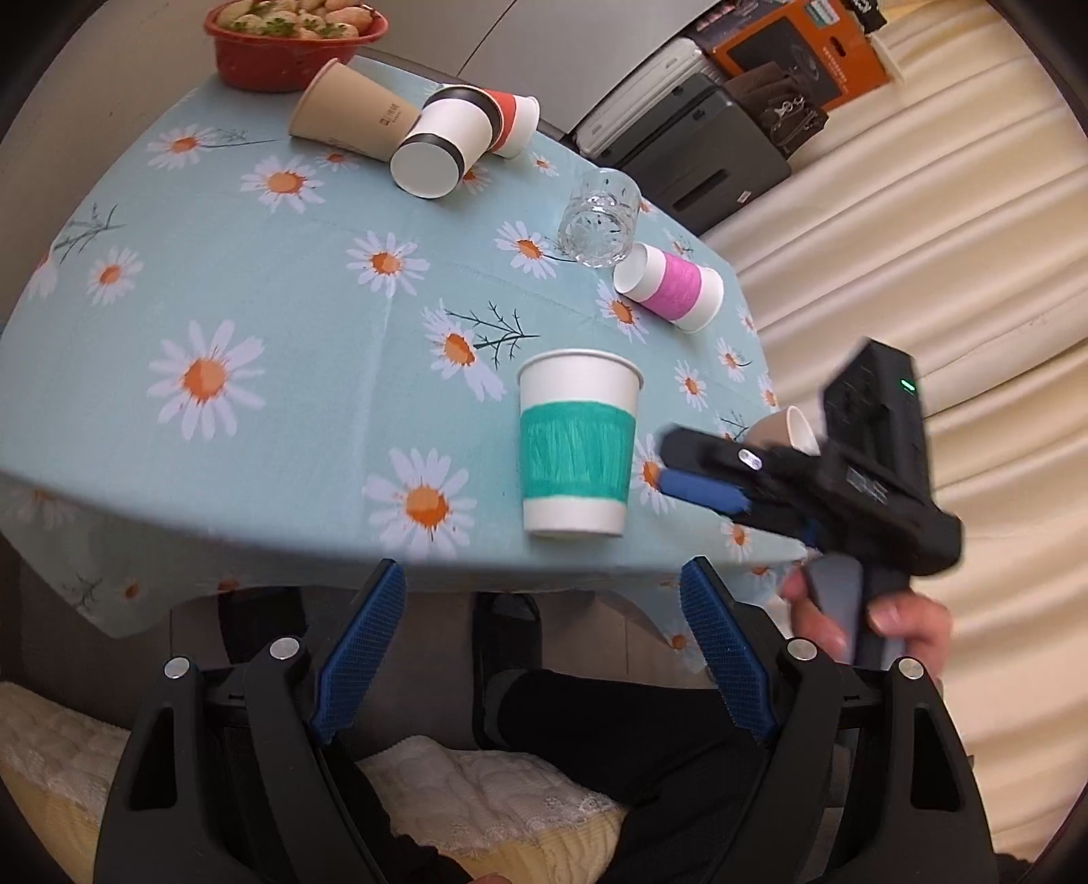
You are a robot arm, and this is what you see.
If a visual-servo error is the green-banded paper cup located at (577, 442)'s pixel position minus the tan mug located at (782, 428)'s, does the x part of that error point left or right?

Left.

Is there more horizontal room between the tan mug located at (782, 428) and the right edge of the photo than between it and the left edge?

No.

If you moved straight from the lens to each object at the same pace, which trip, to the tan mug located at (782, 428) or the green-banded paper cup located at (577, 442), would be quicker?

The green-banded paper cup.

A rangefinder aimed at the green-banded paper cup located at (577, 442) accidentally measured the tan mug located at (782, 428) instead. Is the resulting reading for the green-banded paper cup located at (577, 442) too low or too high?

Too high.

